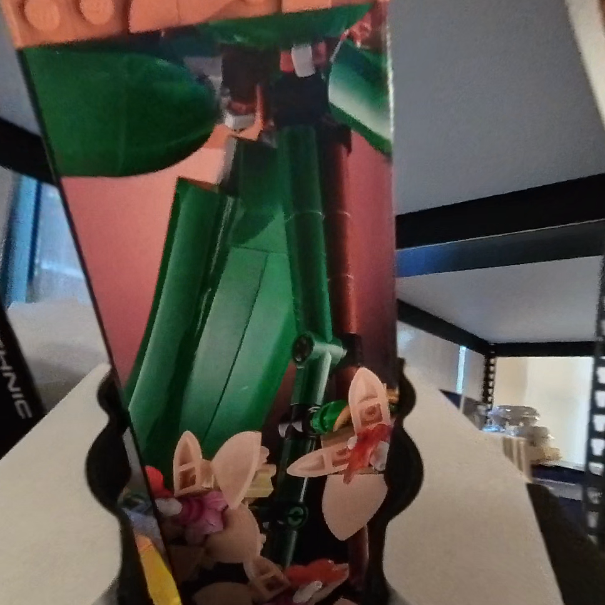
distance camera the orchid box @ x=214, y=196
0.097 meters

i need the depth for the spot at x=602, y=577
0.069 meters

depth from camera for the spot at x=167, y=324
0.101 meters

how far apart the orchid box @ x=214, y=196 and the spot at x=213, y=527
0.074 meters

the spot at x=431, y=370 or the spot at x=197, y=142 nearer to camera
the spot at x=197, y=142

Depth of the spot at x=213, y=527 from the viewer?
0.112 meters

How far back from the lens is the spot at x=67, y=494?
0.079 meters

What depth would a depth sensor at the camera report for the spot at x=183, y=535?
0.111 meters

